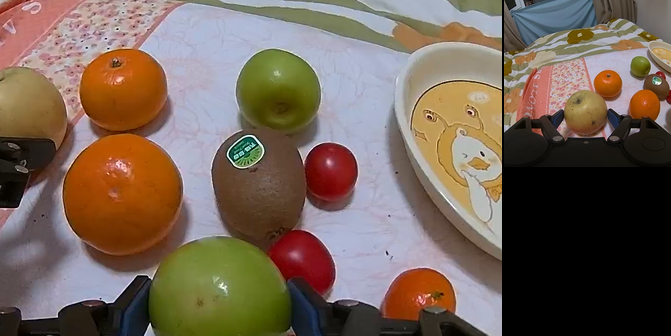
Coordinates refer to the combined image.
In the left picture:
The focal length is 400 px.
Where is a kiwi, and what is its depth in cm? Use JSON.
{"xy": [258, 184], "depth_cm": 19.3}
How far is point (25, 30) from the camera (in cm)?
35.2
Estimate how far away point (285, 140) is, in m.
0.207
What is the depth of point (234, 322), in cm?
10.9
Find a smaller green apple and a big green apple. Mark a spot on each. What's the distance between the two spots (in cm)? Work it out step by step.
Smaller green apple: pixel (277, 90), depth ≈ 22.5 cm
Big green apple: pixel (219, 307), depth ≈ 11.0 cm
Offset across the image ≈ 9.8 cm
Depth offset = 22.5 - 11.0 = 11.5 cm
Distance = √(offset across the image² + depth offset²) = √(9.8² + 11.5²) = 15.1 cm
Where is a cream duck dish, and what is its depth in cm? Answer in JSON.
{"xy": [451, 203], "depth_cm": 18.1}
